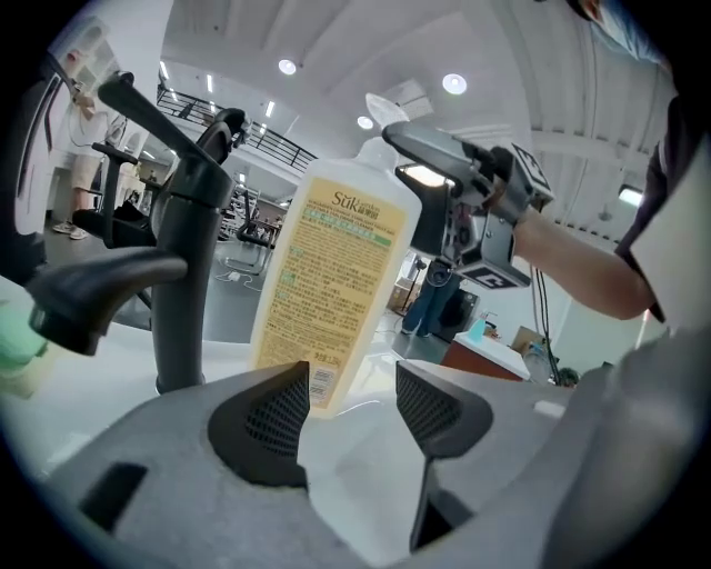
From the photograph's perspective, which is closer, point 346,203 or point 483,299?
point 346,203

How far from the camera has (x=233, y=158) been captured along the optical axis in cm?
377.1

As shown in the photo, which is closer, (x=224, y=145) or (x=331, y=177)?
(x=331, y=177)

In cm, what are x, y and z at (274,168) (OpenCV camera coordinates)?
(-259.3, -357.4, 446.2)

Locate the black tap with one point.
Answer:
[182, 277]

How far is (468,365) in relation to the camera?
0.694 meters

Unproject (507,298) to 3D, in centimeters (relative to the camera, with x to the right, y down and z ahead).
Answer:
(275.6, 32.8, 246.8)

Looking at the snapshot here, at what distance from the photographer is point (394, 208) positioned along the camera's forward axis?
0.398 feet

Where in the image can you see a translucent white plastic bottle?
(333,277)

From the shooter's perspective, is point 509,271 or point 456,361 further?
point 456,361

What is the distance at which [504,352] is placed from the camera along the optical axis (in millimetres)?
756

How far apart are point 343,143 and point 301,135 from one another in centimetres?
165.3

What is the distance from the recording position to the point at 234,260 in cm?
220.5

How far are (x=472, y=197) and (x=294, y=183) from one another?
6239mm

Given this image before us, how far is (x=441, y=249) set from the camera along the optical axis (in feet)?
0.547

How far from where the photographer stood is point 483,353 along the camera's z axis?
0.655 metres

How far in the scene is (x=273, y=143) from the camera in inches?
168.78

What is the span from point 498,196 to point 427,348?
217.8 cm

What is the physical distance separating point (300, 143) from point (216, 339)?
21.569ft
